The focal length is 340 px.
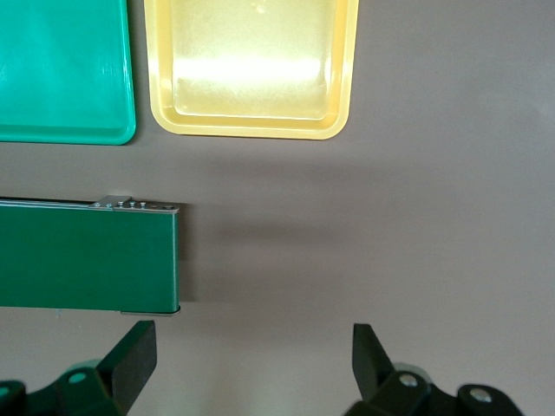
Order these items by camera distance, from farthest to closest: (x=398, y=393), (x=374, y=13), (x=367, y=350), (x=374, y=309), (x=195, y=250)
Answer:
(x=374, y=309), (x=195, y=250), (x=374, y=13), (x=367, y=350), (x=398, y=393)

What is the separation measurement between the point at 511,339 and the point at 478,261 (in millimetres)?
177

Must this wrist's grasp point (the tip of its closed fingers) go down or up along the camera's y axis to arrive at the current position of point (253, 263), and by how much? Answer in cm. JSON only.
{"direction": "down", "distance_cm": 2.6}

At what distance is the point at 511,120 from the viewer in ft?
1.609

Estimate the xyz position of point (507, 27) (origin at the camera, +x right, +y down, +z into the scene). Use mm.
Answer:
(312, -250, 456)

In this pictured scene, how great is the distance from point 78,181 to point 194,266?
0.214m

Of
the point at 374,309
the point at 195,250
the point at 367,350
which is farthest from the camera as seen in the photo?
the point at 374,309

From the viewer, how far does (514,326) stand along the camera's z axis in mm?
589

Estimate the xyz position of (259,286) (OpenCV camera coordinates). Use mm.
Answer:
(-33, 126, 551)

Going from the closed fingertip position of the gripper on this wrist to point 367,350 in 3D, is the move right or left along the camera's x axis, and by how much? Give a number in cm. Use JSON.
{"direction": "right", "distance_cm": 4.3}

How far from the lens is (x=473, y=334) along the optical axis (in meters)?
0.591

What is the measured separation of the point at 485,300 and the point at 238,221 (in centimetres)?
44.2

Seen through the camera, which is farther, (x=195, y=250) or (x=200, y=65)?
(x=195, y=250)

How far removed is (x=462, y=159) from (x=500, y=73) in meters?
0.128

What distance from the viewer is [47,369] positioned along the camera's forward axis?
581mm

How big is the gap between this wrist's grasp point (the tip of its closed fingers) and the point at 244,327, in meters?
0.435

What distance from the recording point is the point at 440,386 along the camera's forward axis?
0.620 metres

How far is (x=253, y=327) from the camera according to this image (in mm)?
572

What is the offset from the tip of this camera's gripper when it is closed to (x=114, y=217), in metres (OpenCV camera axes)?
(-0.206, -0.049, 0.275)

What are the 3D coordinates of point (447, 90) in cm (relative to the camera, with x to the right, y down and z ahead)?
(24.0, -17.0, 47.6)

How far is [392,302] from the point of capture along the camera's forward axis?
56.7 cm

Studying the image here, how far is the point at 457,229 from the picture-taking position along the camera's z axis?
53.4 cm

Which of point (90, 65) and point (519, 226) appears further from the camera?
point (519, 226)

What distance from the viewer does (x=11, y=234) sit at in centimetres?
43.9

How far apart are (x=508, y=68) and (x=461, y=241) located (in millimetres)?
263

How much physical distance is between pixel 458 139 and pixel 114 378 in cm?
52.5

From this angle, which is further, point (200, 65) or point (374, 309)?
point (374, 309)
